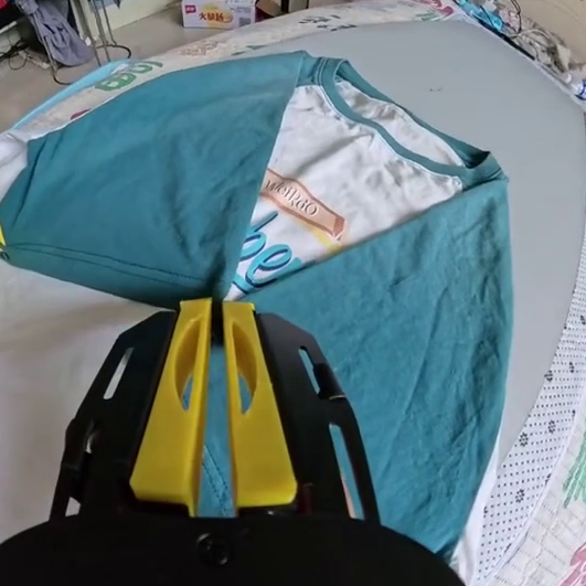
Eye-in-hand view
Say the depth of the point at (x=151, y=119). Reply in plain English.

From the viewpoint of this photo, the point at (x=151, y=119) is 26.2 centimetres away.

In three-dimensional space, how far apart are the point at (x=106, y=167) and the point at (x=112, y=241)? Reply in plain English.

distance from the point at (x=106, y=167) to the point at (x=112, y=241) is roughly 8.4 centimetres

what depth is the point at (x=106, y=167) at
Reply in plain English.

From the look of it, the point at (x=106, y=167) is 23.2 centimetres from the camera.

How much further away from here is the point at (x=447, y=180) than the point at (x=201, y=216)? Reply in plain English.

Relative to the point at (x=201, y=216), the point at (x=447, y=180) is further back by 5.8 centimetres.

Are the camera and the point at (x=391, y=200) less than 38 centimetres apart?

Yes.

